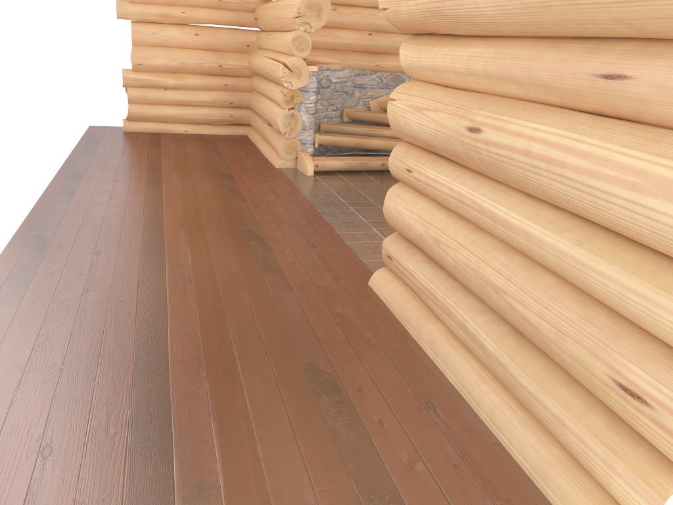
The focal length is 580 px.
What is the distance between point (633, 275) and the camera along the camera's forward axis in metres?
2.23

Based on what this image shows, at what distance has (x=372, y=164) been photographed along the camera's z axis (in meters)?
8.88

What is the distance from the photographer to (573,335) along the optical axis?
2.50m

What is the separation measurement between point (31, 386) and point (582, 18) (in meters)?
3.26

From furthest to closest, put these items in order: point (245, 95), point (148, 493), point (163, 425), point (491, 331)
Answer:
point (245, 95) → point (491, 331) → point (163, 425) → point (148, 493)

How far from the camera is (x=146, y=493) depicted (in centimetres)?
248

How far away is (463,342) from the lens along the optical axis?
3.54 metres

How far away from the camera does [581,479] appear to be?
254 centimetres

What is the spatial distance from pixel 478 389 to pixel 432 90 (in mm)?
1972

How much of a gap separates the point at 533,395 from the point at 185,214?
4491 mm

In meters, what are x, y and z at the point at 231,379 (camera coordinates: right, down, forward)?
(-0.60, 0.73, 3.35)

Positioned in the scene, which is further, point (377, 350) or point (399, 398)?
point (377, 350)

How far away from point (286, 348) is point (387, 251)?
1.31 meters

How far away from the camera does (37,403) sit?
301 cm

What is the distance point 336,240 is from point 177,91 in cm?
668

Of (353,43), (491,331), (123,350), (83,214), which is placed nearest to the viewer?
(491,331)

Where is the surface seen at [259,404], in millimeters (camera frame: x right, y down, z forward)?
(-412, 816, 3140)

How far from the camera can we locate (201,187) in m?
7.43

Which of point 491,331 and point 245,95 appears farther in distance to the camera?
point 245,95

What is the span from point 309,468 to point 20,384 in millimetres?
1681

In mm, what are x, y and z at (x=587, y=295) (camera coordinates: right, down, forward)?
(1117, 191, 2591)

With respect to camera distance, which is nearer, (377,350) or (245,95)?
(377,350)

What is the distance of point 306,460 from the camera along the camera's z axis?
2743 mm
